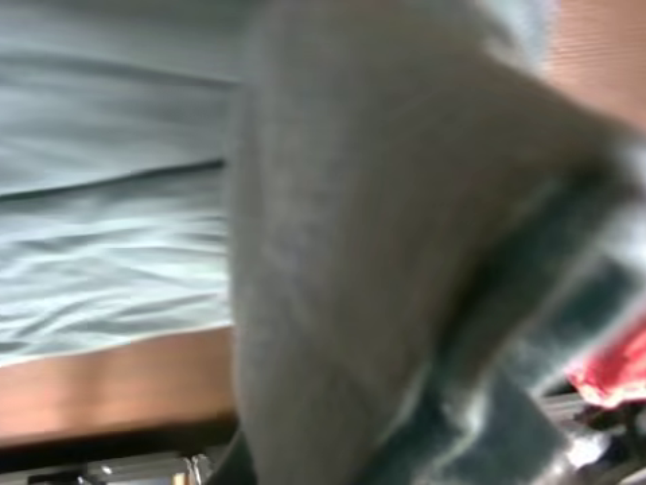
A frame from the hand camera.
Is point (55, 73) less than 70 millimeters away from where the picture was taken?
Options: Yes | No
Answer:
No
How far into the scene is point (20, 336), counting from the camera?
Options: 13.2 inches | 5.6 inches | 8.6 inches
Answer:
8.6 inches
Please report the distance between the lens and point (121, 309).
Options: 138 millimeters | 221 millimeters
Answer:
221 millimeters
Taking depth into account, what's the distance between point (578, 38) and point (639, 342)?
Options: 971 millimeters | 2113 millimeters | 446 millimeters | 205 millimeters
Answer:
205 millimeters
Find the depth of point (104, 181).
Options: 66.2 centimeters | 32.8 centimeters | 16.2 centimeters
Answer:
16.2 centimeters
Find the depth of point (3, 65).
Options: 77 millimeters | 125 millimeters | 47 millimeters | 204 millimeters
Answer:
125 millimeters
